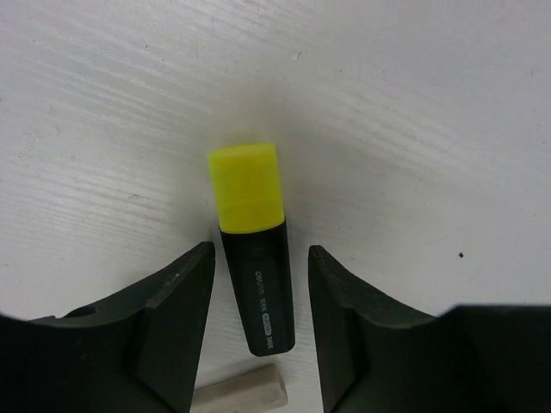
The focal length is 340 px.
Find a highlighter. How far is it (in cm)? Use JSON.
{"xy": [244, 169], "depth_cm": 12.4}
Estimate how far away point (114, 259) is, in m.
0.148
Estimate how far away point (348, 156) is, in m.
0.141
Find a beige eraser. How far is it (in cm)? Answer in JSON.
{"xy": [255, 391], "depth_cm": 17.6}
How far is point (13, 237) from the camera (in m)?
0.139
